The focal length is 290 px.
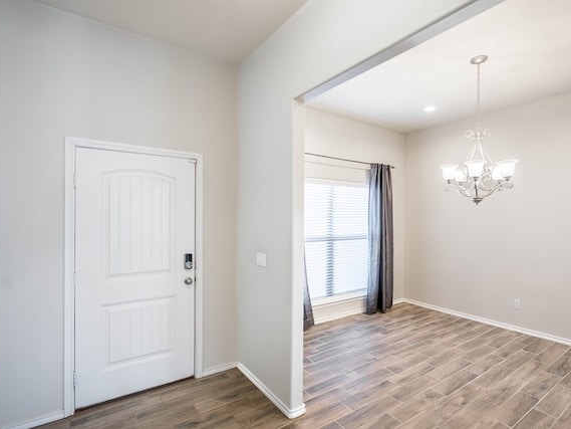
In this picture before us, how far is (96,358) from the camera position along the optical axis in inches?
94.0

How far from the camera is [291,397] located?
7.27ft

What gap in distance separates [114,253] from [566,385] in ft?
13.7

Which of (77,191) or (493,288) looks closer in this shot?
(77,191)

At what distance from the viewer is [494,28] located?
2.27 metres

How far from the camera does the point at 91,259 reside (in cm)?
238

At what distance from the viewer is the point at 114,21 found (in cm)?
240

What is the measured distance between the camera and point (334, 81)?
1.94 meters

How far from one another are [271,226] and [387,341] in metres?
2.32

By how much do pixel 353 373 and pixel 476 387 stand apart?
109cm

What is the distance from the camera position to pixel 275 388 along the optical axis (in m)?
2.39

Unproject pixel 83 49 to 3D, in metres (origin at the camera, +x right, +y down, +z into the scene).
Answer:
(-1.58, -1.29, 2.36)

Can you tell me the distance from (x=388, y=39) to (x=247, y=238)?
78.1 inches

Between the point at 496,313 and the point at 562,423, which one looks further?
the point at 496,313

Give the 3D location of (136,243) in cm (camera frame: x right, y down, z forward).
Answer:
(-126, 25, 255)

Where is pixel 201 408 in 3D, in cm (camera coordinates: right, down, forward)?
(-66, 153, 233)

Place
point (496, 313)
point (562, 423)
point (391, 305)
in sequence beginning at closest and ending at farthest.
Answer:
point (562, 423), point (496, 313), point (391, 305)

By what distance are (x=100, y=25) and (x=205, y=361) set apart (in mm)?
3039

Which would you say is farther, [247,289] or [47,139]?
[247,289]

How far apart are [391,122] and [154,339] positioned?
4.37 meters

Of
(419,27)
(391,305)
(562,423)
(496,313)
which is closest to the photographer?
(419,27)

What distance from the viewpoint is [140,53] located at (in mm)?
2580

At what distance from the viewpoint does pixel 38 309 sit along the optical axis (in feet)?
7.24
